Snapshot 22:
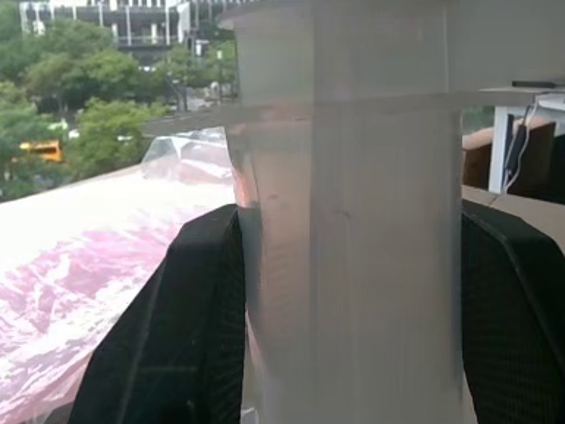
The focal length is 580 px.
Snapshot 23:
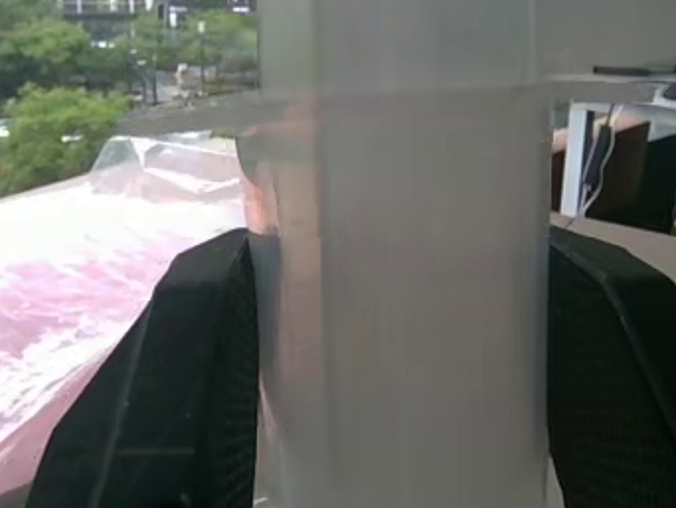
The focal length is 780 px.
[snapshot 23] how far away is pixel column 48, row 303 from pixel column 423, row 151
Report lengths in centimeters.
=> 37.7 cm.
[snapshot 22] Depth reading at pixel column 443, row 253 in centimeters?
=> 8.6 cm.
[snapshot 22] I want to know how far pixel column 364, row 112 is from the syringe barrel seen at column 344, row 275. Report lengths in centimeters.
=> 2.4 cm.
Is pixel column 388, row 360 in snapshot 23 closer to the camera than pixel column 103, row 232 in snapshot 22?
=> Yes.
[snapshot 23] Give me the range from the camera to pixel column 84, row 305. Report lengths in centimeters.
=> 41.8 cm.
